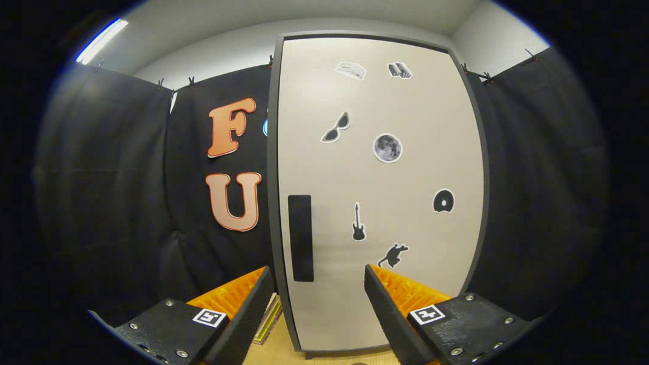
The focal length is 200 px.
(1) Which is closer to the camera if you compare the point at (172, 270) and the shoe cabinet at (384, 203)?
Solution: The shoe cabinet at (384, 203)
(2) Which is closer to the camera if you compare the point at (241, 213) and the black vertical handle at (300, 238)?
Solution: The black vertical handle at (300, 238)
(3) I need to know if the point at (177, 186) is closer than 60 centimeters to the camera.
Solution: No
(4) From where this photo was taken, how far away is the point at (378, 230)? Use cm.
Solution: Approx. 26.1 centimeters
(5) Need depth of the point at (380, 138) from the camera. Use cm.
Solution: Approx. 26.2 centimeters
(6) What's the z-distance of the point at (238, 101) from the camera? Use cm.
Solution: Approx. 81.9 centimeters
